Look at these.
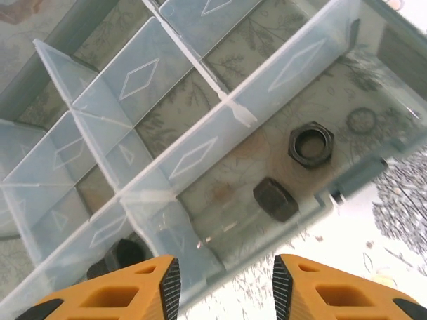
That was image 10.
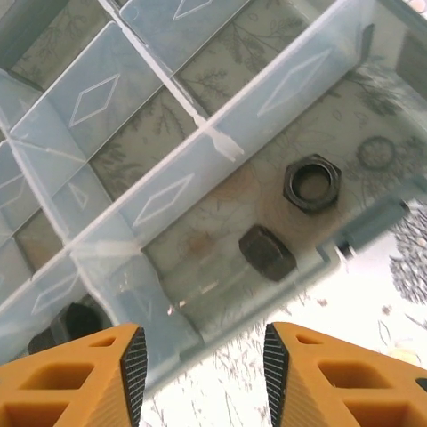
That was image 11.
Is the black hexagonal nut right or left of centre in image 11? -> right
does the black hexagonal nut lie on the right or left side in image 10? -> right
